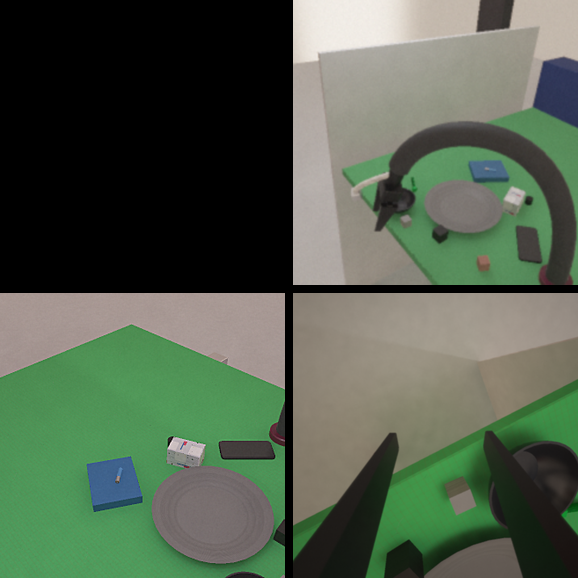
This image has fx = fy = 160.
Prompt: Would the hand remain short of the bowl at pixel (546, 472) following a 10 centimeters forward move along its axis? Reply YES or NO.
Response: NO

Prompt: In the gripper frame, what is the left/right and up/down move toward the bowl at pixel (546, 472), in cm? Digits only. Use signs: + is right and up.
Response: 14.7, -9.8

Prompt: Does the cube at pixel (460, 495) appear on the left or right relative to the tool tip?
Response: right

